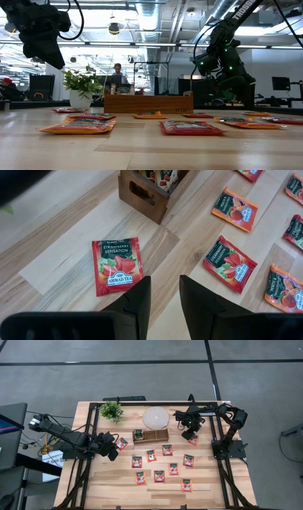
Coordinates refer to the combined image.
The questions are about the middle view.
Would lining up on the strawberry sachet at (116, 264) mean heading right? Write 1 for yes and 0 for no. 0
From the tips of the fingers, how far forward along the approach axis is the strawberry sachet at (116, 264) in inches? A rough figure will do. about 4 in
